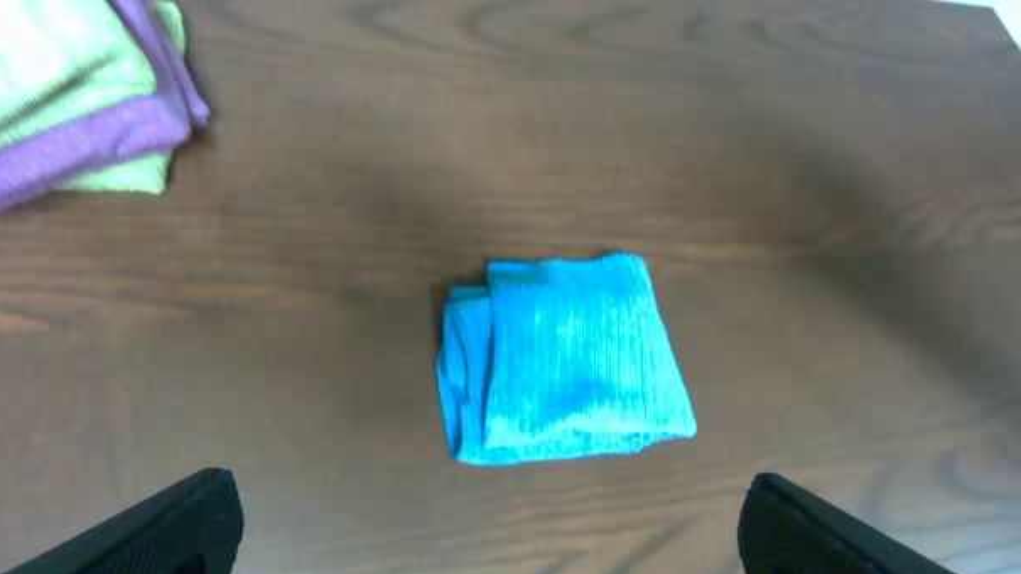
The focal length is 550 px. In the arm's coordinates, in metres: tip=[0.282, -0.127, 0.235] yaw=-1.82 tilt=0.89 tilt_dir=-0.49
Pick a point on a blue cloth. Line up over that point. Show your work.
Blue cloth: at (557, 373)
Spot straight below the gripper: (360, 525)
Error right in the image ≈ 0.109 m
Error up in the image ≈ 0.088 m
Image right, in the arm's axes = (cos(yaw), sin(yaw)) = (cos(-1.82), sin(-1.82)) = (-0.247, -0.969)
Image up, in the arm's axes = (-sin(yaw), cos(yaw)) = (0.969, -0.247)
Move = error right · image right + error up · image up = 0.109 · (-0.247, -0.969) + 0.088 · (0.969, -0.247) = (0.058, -0.127) m
Target = tip + move = (0.282, -0.127) + (0.058, -0.127) = (0.340, -0.254) m
Length of the move = √(0.058² + (-0.127)²) = 0.140 m
Lined up already (within 0.02 m)? 0.140 ≥ 0.02, so no
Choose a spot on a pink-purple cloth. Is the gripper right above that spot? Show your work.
Pink-purple cloth: at (140, 127)
Spot straight below the gripper: (360, 525)
Error right in the image ≈ -0.144 m
Error up in the image ≈ 0.201 m
Image right, in the arm's axes = (cos(yaw), sin(yaw)) = (cos(-1.82), sin(-1.82)) = (-0.247, -0.969)
Image up, in the arm's axes = (-sin(yaw), cos(yaw)) = (0.969, -0.247)
Move = error right · image right + error up · image up = -0.144 · (-0.247, -0.969) + 0.201 · (0.969, -0.247) = (0.230, 0.090) m
Target = tip + move = (0.282, -0.127) + (0.230, 0.090) = (0.512, -0.037) m
Length of the move = √(0.230² + 0.090²) = 0.247 m
Lined up (within 0.02 m)? 0.247 ≥ 0.02, so no
